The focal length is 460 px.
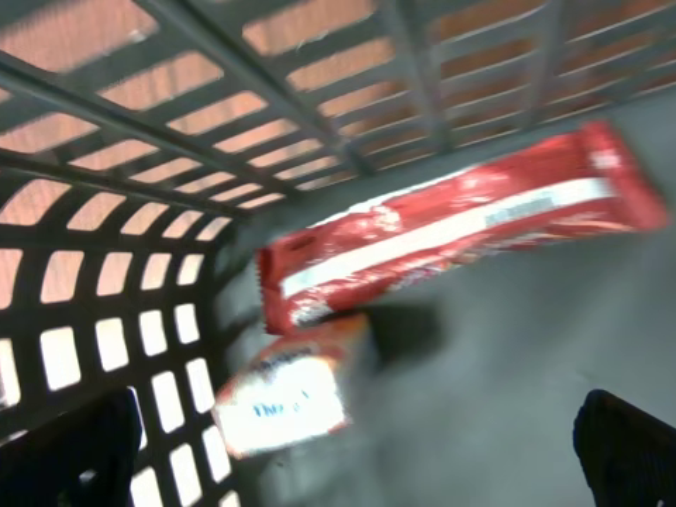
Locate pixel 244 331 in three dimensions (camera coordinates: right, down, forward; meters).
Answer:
(-0.050, 0.042, 0.250)

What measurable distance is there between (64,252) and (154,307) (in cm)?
5.6

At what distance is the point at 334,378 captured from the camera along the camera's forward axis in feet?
0.53

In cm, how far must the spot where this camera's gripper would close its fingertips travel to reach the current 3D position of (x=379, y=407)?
14.5

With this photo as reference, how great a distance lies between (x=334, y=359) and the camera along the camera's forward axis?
0.17 meters

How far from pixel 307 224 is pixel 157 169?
3.45 inches

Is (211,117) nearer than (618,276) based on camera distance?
Yes

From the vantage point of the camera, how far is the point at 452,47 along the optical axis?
11.2 cm

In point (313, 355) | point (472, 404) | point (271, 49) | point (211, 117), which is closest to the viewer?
point (271, 49)

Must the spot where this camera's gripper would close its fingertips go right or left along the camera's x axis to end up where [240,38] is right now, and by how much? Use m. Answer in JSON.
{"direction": "left", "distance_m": 0.022}

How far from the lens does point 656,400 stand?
7.68 inches

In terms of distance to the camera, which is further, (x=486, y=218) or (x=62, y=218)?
(x=486, y=218)

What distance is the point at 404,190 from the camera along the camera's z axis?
19.7 centimetres

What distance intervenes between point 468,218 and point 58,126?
0.14 meters

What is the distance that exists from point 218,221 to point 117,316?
0.06 meters

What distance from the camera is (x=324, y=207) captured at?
22.0 centimetres

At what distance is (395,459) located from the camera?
9.07 inches

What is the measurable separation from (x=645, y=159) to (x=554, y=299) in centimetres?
7.2

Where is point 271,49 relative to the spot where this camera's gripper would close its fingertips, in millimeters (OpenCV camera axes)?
(-17, -77, 2)

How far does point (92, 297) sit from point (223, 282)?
2.96 inches

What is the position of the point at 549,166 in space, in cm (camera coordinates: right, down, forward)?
(8.5, -3.5, 18.1)

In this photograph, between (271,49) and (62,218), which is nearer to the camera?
(271,49)

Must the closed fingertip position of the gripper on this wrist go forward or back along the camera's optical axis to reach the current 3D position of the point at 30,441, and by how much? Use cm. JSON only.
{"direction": "back", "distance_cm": 2.4}

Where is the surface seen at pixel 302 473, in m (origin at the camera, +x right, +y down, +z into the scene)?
(-0.019, 0.118, 0.244)

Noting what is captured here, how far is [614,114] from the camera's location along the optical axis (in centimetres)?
18.7

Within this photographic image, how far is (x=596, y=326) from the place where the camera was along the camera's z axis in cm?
20.1

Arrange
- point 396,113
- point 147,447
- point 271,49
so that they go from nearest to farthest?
point 271,49 < point 396,113 < point 147,447
